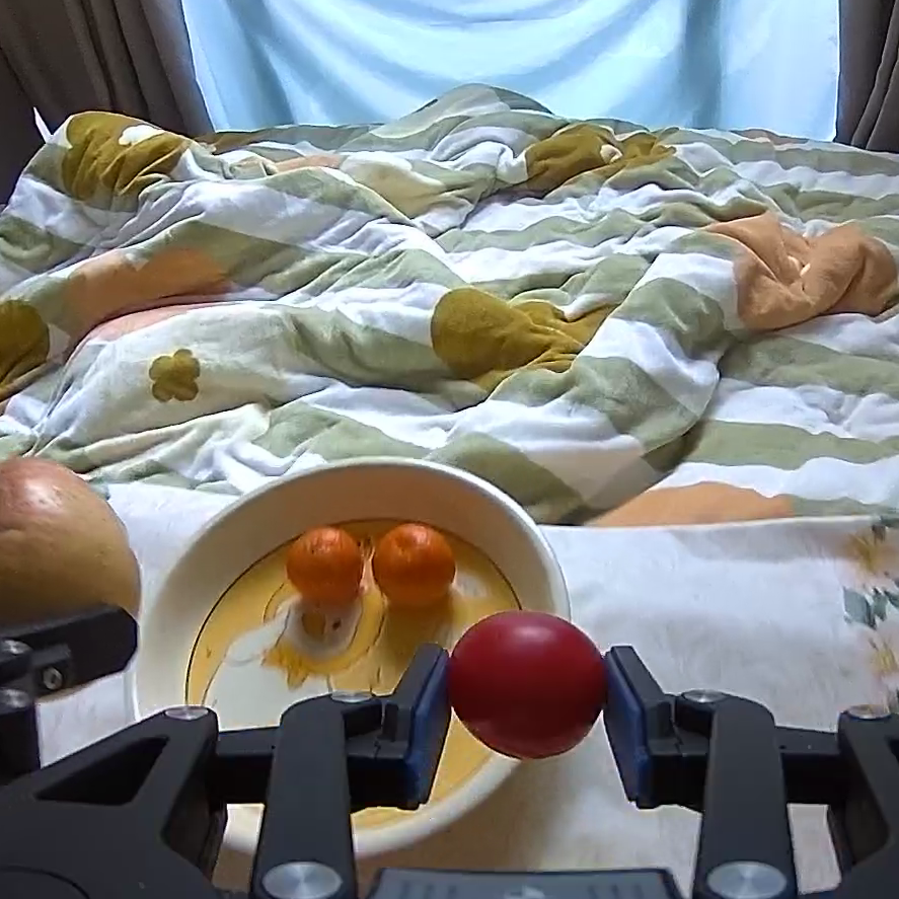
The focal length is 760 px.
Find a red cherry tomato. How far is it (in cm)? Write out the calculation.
Location: (524, 673)
Opposite edges: (526, 611), (526, 757)
Apparent size = 757 - 611 = 146 px
True size ≈ 2.7 cm
Distance = focal length · true size / apparent size = 760 · 2.7 / 146 = 14.1 cm
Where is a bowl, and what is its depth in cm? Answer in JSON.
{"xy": [356, 490], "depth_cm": 37.0}
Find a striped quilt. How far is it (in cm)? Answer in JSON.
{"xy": [614, 320], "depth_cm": 68.9}
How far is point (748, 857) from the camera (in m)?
0.061
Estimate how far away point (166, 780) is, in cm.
7.2
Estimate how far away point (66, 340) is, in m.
0.889
